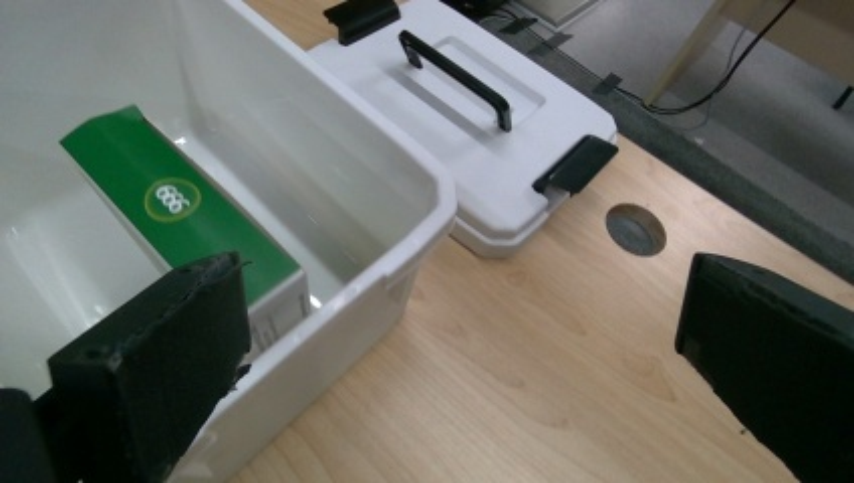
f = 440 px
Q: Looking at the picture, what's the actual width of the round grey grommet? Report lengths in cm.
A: roughly 4.8 cm
